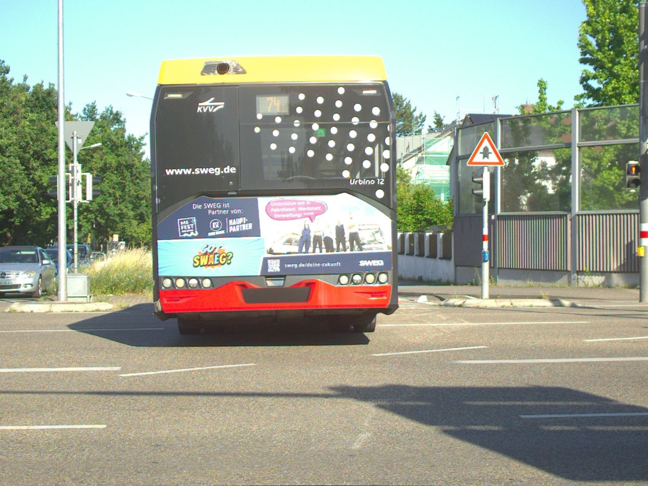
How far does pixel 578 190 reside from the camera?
42.4 metres

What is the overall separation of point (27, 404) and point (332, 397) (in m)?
2.41

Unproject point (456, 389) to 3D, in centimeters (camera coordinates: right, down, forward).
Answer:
(110, 121, 1156)

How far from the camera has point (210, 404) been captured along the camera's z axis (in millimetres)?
10760

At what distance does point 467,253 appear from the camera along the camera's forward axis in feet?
161

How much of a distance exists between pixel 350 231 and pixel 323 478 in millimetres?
6095

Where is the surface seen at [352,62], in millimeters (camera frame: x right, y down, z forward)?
(282, -1800, 13961)

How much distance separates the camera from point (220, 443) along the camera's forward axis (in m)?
9.18

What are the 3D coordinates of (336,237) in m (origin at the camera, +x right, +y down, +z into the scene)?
(0.13, -0.05, 13.87)

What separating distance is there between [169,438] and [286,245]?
186 inches

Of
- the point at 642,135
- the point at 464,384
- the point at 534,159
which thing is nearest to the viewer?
the point at 464,384

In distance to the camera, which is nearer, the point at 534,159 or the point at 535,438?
the point at 535,438

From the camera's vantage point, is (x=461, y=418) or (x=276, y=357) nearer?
(x=461, y=418)

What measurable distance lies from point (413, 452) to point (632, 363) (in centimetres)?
521

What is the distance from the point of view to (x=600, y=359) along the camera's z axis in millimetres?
13783

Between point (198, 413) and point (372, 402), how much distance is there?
1390 millimetres

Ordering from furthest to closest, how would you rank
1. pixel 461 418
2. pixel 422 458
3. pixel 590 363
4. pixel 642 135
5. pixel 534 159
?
pixel 534 159 > pixel 642 135 > pixel 590 363 > pixel 461 418 > pixel 422 458

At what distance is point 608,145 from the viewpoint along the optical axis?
41286 mm

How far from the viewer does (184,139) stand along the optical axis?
1387 cm

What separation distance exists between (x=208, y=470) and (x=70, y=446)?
1242mm

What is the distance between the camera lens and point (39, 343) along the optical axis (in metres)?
16.2

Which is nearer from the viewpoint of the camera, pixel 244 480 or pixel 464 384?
pixel 244 480

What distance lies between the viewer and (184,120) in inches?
547
